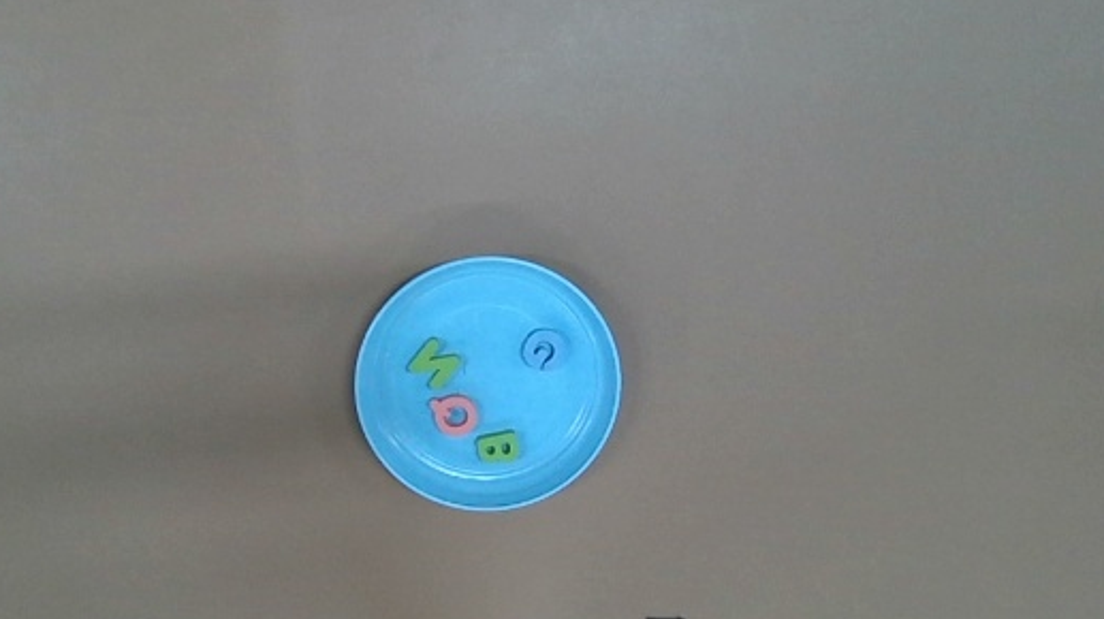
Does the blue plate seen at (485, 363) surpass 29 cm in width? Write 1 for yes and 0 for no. 0
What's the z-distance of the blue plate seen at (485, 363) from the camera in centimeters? 64 cm
